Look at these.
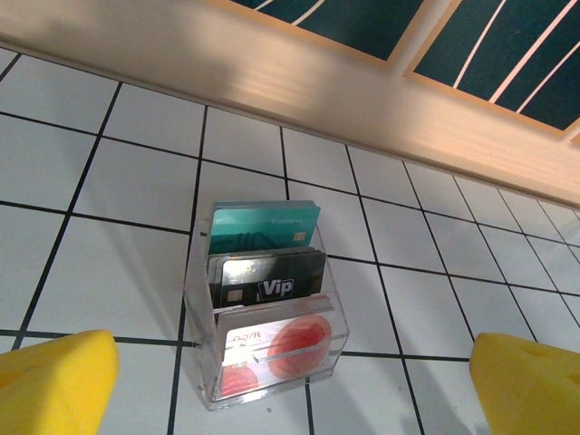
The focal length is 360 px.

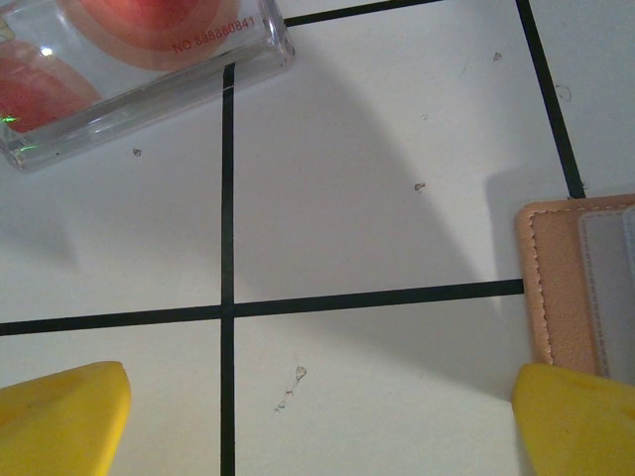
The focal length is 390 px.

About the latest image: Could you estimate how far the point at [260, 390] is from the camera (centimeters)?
10.5 centimetres.
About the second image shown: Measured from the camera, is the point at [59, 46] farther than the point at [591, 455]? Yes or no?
Yes.
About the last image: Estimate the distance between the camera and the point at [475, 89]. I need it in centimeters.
12.0 centimetres.
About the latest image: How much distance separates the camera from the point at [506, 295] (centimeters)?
10.2 centimetres.
